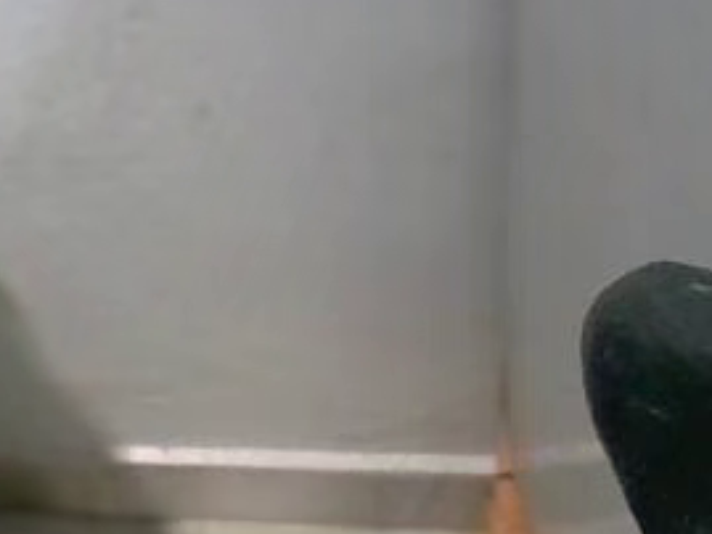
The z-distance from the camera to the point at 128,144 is 79.6 centimeters.
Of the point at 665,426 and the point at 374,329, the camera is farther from the point at 374,329.
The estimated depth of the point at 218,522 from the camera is 101.4 centimeters.
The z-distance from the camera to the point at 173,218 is 83.2 centimeters.
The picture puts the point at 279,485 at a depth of 98.0 centimeters.
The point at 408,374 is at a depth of 91.2 centimeters.
